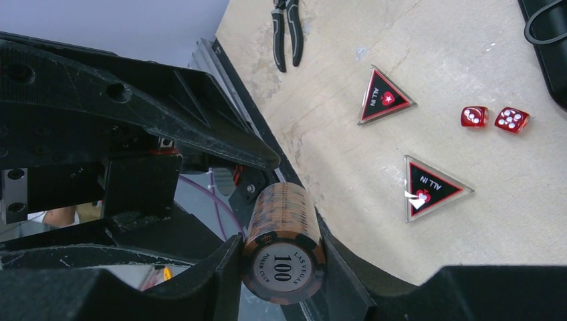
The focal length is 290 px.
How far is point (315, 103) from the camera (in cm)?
40.5
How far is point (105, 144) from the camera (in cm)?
16.7
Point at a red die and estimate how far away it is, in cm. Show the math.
Location: (513, 118)
Opposite edges: (508, 130), (516, 109)
Apparent span = √((516 - 508)² + (130 - 109)²) = 22 px
Real span ≈ 1.7 cm
Depth = focal length × real span / apparent span = 290 × 1.7 / 22 = 22.4 cm
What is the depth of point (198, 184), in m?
0.63
